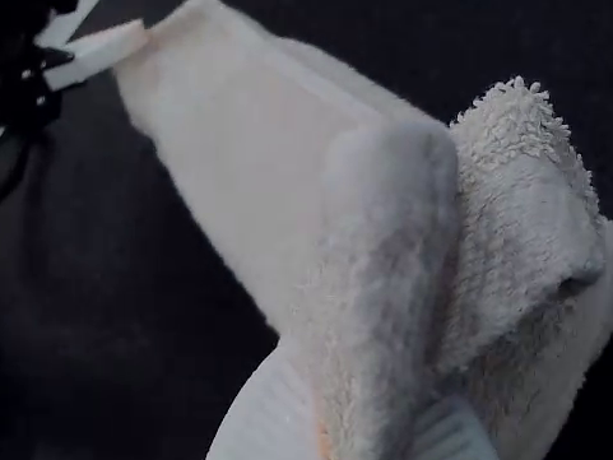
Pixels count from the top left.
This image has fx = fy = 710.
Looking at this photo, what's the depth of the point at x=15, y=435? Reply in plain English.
The distance from the camera to the point at x=15, y=435 is 15 inches.
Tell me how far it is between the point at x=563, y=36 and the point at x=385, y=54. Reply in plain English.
The Euclidean distance from the point at x=563, y=36 to the point at x=385, y=54 measures 3 inches.
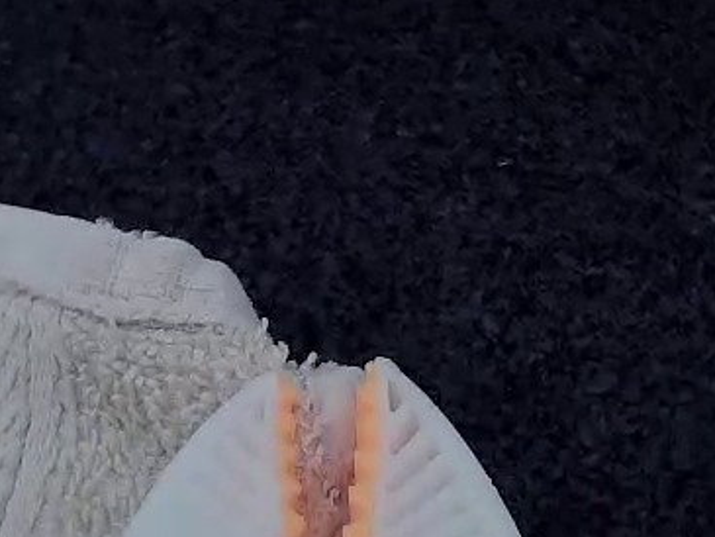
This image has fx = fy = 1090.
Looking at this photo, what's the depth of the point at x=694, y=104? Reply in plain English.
The distance from the camera to the point at x=694, y=104 is 5 inches.
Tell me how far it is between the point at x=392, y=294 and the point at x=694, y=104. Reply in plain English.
The Euclidean distance from the point at x=392, y=294 to the point at x=694, y=104 measures 2 inches.
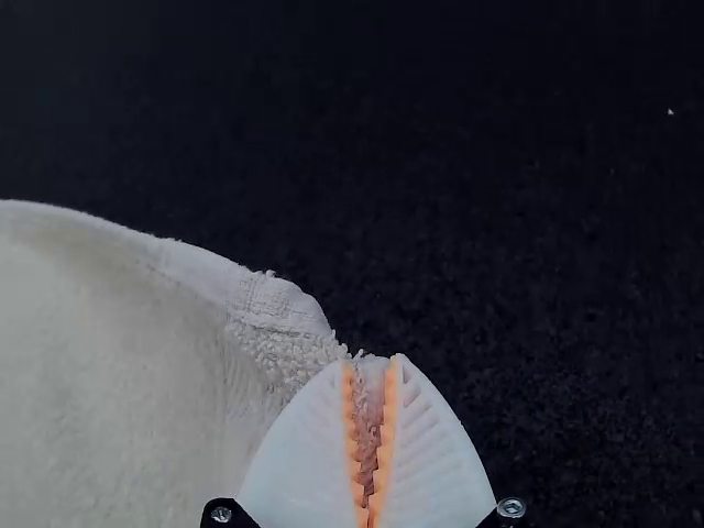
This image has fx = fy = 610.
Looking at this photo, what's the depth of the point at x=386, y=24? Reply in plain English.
The distance from the camera to the point at x=386, y=24 is 11 inches.
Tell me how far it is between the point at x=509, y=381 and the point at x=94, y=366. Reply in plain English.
The Euclidean distance from the point at x=509, y=381 to the point at x=94, y=366 measures 4 inches.
